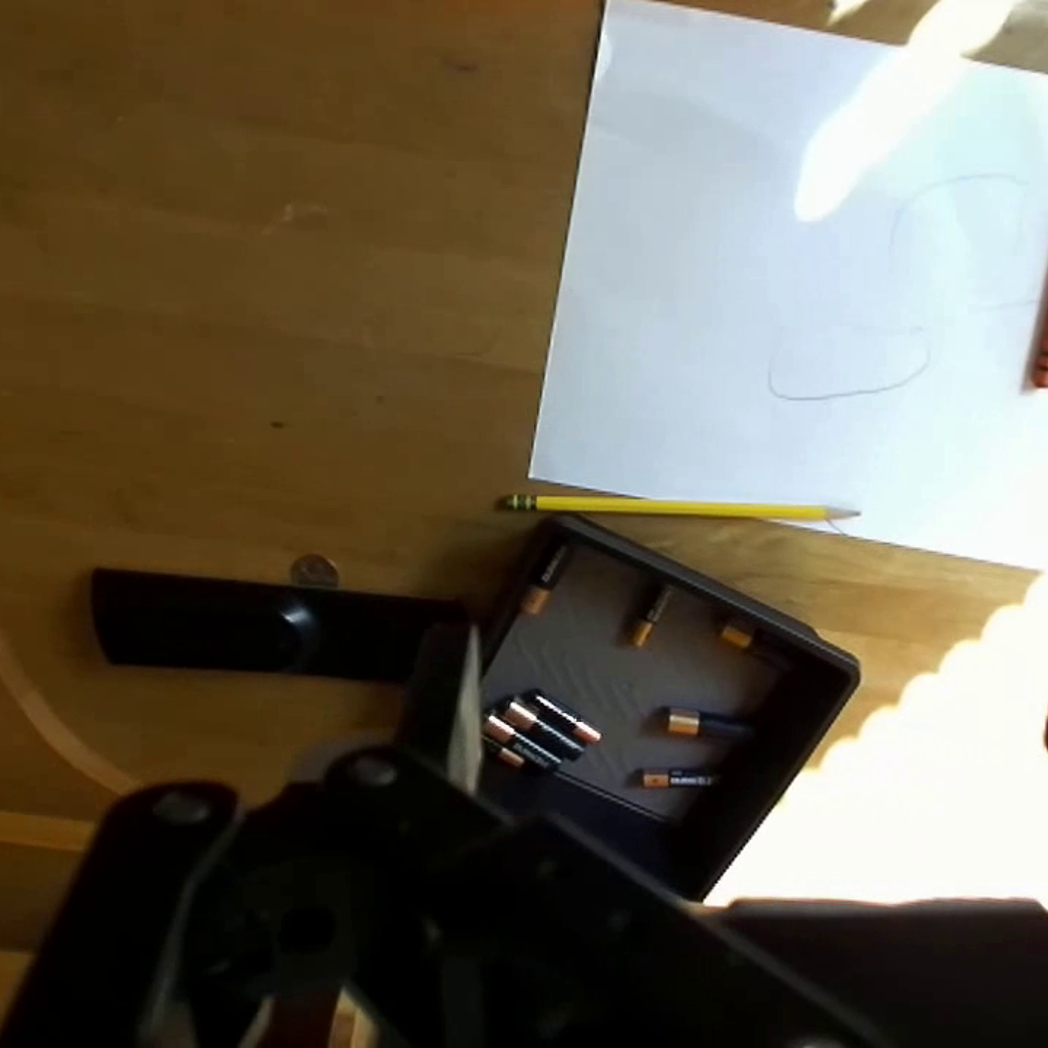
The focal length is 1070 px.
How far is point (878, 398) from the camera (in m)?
0.502
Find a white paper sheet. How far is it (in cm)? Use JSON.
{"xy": [828, 187], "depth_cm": 46.8}
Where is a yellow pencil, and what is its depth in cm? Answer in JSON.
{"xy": [550, 504], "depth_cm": 53.1}
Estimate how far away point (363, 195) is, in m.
0.481
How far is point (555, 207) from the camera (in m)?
0.478
